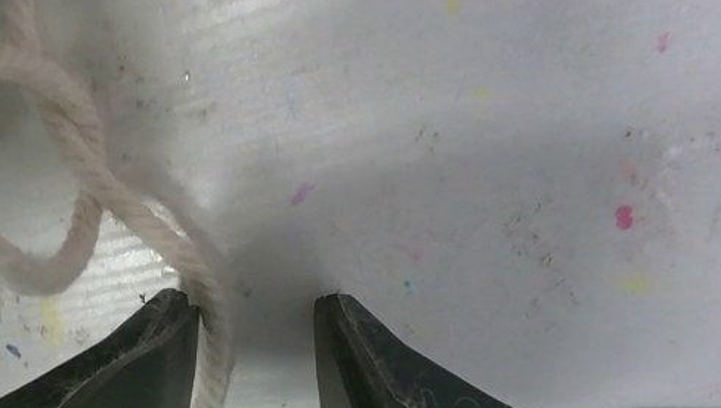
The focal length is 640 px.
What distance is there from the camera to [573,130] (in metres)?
0.139

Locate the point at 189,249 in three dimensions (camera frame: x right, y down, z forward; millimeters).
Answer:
(-40, 10, 145)

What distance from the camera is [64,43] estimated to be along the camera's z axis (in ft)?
0.434

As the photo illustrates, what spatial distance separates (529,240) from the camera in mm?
146

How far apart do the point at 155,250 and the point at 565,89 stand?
9.4cm

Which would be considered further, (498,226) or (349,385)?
(498,226)

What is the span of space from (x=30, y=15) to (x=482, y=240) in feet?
0.359

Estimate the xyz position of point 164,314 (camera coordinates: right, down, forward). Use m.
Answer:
(-0.038, 0.021, 0.120)

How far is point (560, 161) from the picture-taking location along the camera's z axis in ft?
0.463

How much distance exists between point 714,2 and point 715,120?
2.3cm

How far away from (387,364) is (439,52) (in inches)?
2.63

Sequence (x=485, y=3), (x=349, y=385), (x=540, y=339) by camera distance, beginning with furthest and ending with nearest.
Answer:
(x=540, y=339), (x=485, y=3), (x=349, y=385)

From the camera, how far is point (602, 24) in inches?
5.26

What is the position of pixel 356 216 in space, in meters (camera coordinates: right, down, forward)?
(-0.001, 0.003, 0.144)

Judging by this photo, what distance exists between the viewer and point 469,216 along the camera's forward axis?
0.474 feet

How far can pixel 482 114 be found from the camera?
138 millimetres

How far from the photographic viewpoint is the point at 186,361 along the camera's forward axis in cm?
13.1

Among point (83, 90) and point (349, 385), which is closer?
point (349, 385)

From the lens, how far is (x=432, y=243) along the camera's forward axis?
0.146 m

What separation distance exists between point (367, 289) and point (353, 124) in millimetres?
38

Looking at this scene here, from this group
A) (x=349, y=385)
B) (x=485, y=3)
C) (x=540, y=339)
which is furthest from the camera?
(x=540, y=339)

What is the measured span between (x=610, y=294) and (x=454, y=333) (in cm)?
3.5
